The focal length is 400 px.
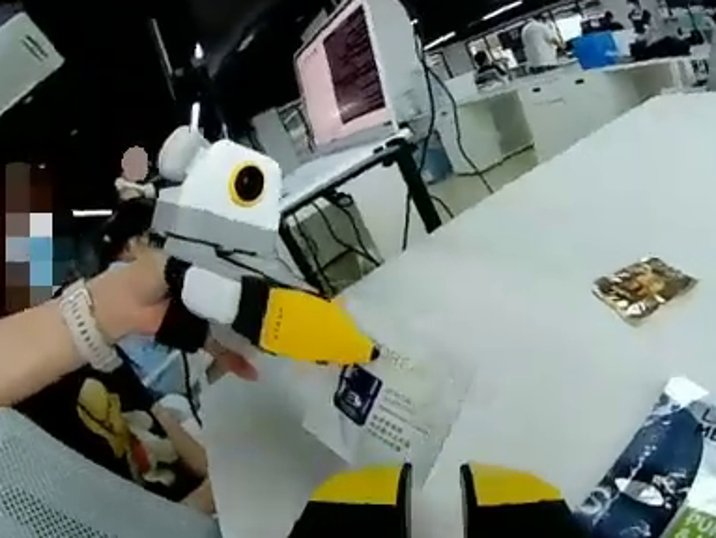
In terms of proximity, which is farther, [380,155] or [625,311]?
[380,155]

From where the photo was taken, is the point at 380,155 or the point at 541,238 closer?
the point at 541,238

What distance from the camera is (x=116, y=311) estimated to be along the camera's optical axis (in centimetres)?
23.8

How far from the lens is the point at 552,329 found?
0.239 meters

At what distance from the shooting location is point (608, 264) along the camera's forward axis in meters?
0.267

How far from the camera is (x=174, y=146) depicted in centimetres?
22.4

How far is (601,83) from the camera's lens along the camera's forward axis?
1914 millimetres

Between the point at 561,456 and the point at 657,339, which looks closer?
the point at 561,456

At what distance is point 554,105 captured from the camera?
2321 millimetres

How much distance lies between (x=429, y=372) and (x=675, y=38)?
254.8cm

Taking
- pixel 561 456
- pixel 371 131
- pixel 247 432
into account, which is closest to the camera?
pixel 561 456

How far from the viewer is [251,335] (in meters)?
0.168

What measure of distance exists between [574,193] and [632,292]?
23.4 cm

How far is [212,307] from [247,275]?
23 millimetres

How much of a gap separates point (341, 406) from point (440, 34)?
228.95 inches

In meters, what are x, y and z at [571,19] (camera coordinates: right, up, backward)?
(2.743, 3.592, -4.117)

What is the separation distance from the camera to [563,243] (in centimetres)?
32.9

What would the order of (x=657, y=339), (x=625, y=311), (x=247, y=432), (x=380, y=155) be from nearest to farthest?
(x=657, y=339) → (x=625, y=311) → (x=247, y=432) → (x=380, y=155)

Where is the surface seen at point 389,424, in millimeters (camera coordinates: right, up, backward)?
(10, -58, -139)

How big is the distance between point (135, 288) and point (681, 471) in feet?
1.035

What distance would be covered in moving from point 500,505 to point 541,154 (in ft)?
10.016

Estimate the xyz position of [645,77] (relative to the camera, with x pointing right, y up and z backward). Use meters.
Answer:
(1.831, 1.346, -1.889)

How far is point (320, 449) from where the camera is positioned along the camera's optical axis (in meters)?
0.249
